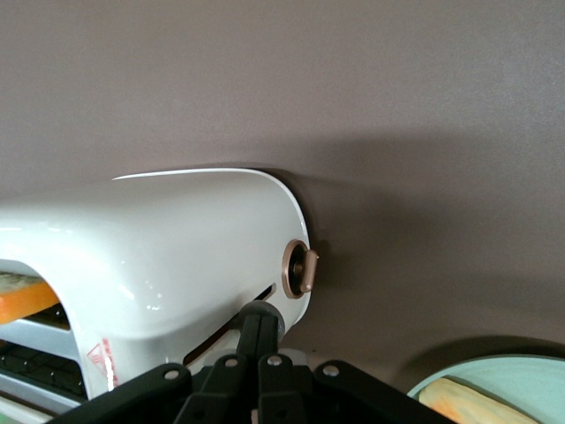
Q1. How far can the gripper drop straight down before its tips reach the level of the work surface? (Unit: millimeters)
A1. 119

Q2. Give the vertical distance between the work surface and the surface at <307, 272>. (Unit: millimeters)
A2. 46

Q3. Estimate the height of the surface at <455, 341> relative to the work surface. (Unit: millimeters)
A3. 0

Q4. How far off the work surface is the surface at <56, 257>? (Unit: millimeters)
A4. 160

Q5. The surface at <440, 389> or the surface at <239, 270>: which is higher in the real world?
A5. surface at <239, 270>

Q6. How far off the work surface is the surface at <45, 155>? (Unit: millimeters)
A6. 0

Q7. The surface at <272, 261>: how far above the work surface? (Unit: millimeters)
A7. 70

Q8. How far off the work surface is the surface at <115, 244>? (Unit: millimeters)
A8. 149

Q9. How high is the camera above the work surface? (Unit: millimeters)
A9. 240

